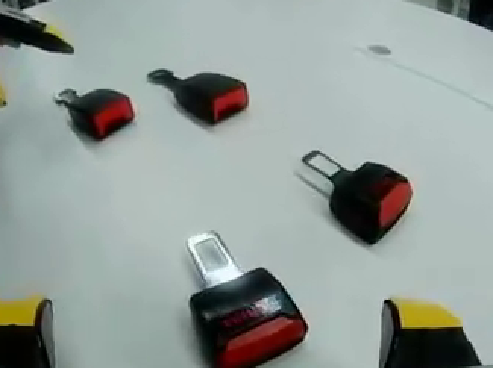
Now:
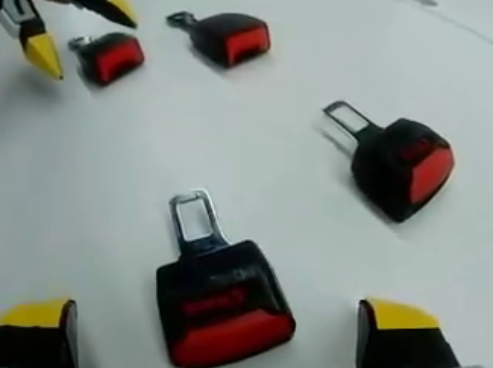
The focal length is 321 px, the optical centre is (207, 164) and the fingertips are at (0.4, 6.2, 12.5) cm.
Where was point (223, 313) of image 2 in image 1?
[253, 322]
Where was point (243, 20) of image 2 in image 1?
[225, 81]
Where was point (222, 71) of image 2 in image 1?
[208, 127]
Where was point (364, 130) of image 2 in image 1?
[337, 174]
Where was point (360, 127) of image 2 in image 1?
[333, 172]
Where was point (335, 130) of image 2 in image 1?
[313, 176]
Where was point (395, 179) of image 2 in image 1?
[366, 211]
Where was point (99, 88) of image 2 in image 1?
[95, 142]
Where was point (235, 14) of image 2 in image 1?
[216, 74]
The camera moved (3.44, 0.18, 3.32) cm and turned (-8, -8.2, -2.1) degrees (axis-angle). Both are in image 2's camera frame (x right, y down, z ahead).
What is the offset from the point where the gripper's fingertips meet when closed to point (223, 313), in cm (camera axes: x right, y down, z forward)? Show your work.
Same point in image 1: (253, 322)
Lens distortion: large, but it mostly cancels out here
Corrected for the turn = (253, 322) rotated by (8, 8.2, 2.1) degrees = (292, 276)
Parallax in x = 292 − 223 = 69 px
Pixels from centre = 292 − 207 = 85 px
Depth = (focal length × move right − pixels from centre × move ahead) ÷ parallax = (321 × 3.44 − 85 × 3.32) ÷ 69 = (1104.24 − 282.2) ÷ 69 = 822.04 ÷ 69 = 11.9 cm
Right of the camera ≈ 0.7 cm
Down from the camera ≈ 6.0 cm
Offset = (right, down, depth) − fingertips = (0.7, 6.0, 11.9) − (0.4, 6.2, 12.5) = (0.3, -0.2, -0.6) cm
Would closing now pinch that exact spot? yes
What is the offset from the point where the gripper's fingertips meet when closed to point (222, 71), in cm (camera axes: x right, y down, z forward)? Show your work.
Same point in image 1: (208, 127)
Lens distortion: small
Corrected for the turn = (208, 127) rotated by (8, 8.2, 2.1) degrees = (257, 81)
Parallax in x = 257 − 222 = 35 px
Pixels from centre = 257 − 207 = 50 px
Depth = (focal length × move right − pixels from centre × move ahead) ÷ parallax = (321 × 3.44 − 50 × 3.32) ÷ 35 = (1104.24 − 166) ÷ 35 = 938.24 ÷ 35 = 26.8 cm
Right of the camera ≈ 1.3 cm
Down from the camera ≈ -7.9 cm
Offset = (right, down, depth) − fingertips = (1.3, -7.9, 26.8) − (0.4, 6.2, 12.5) = (0.9, -14.1, 14.3) cm
Would closing now pinch that exact spot? no
